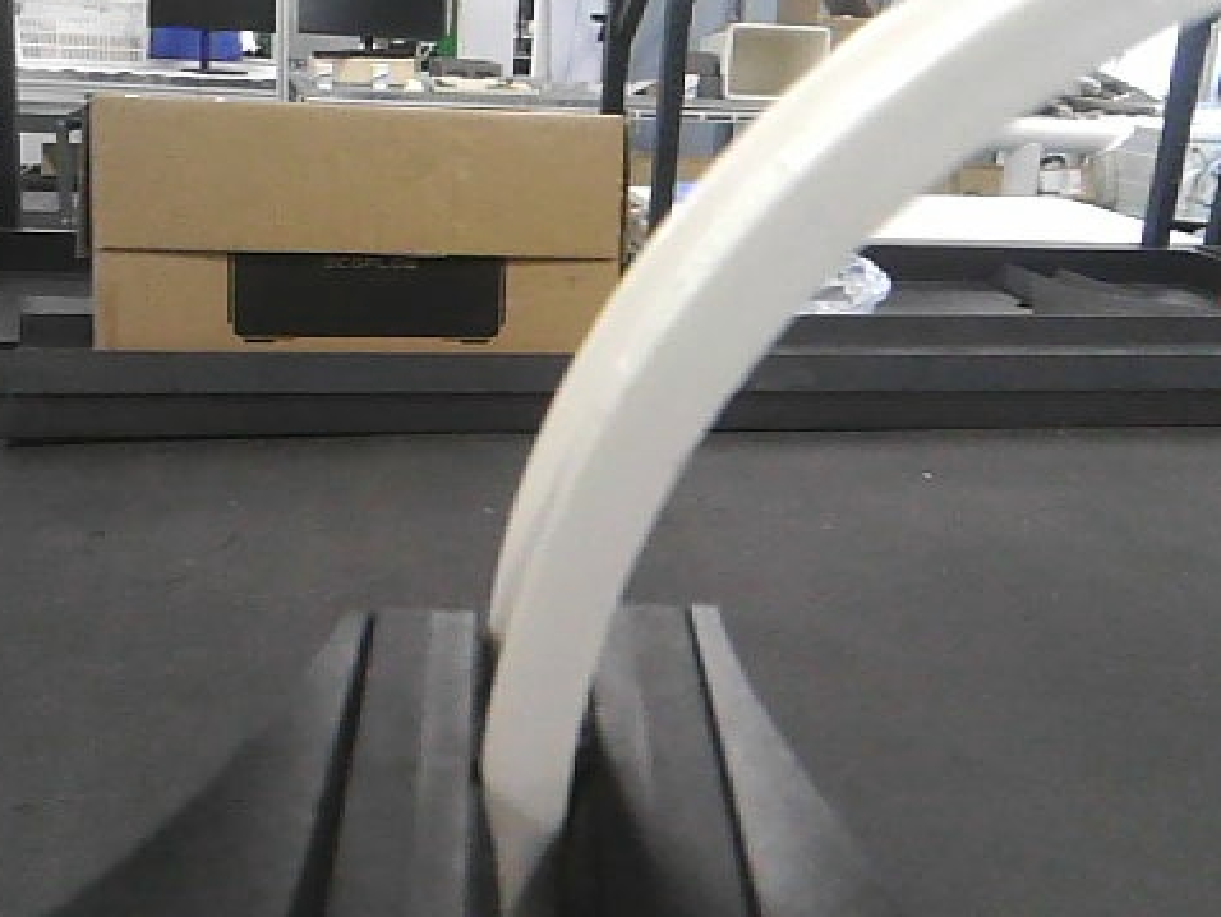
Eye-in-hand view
**Question:** To centre the cardboard box at column 310, row 228 in the photo, should the cardboard box at column 310, row 228 be slid left or right, as seen from the camera?
**Answer:** right

**Question:** Hooking the cardboard box at column 310, row 228 and towing it rightward across the picture would take it which way, away from the centre or toward the centre?
**Answer:** toward the centre

